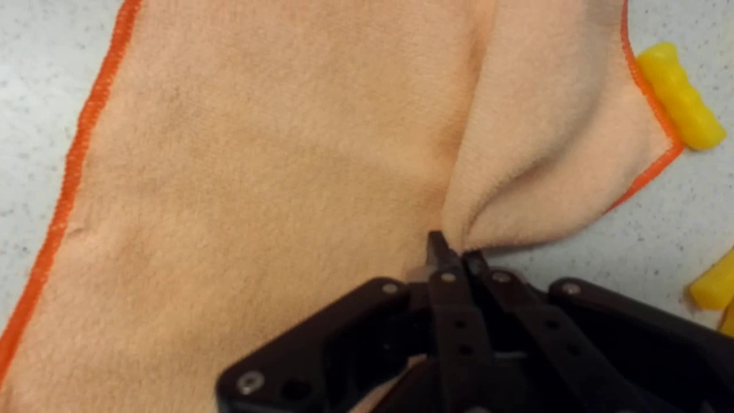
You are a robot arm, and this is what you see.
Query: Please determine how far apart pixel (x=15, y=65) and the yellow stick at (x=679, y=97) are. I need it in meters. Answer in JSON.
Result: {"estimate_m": 0.261}
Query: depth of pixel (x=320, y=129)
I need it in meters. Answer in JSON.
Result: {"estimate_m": 0.165}
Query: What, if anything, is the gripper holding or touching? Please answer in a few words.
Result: A peach cloth with orange edging
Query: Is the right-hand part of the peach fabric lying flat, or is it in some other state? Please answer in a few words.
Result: Folded and bunched up
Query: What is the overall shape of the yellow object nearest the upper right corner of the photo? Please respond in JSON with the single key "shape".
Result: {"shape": "elongated with a wavy surface"}
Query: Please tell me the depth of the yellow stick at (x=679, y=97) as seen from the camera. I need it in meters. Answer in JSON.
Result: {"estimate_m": 0.185}
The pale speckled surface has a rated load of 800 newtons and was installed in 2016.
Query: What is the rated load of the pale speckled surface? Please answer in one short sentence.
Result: The rated load of the pale speckled surface is 800 newtons.
